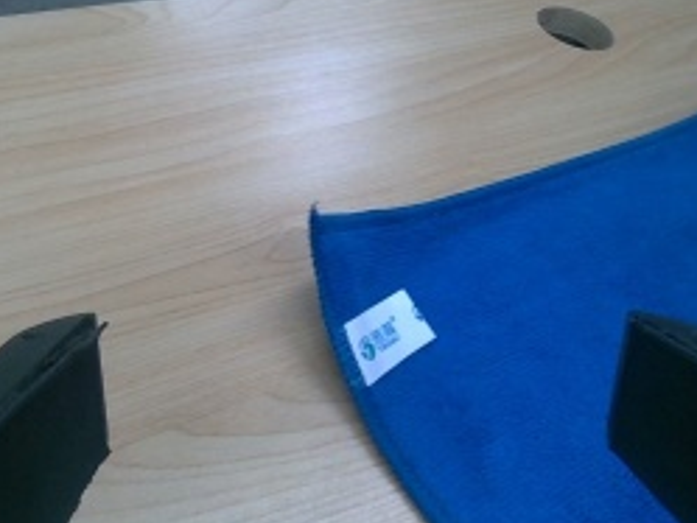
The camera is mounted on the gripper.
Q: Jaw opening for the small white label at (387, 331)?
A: Roughly 0.8 inches
